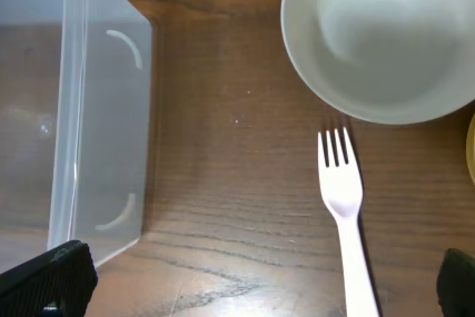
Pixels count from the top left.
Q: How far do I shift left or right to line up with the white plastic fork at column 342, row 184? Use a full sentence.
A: The lateral move that lines the hand up with the white plastic fork at column 342, row 184 is 5.1 centimetres to the right.
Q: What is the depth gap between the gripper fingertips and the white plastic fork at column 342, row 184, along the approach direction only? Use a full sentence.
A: Projected onto the approach axis, the distance from the fingertips to the white plastic fork at column 342, row 184 comes to 12.6 centimetres.
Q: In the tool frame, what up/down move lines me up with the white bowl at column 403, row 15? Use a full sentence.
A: In the end effector's frame, the vertical correction needed to align with the white bowl at column 403, row 15 is 5.0 centimetres up.
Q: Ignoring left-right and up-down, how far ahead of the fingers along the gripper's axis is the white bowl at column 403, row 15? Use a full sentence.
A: Measured along the approach axis, the fingertips are short of the white bowl at column 403, row 15 by 16.9 centimetres.
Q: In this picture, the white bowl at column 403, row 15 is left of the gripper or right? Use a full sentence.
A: To reach the white bowl at column 403, row 15, the hand has to go right.
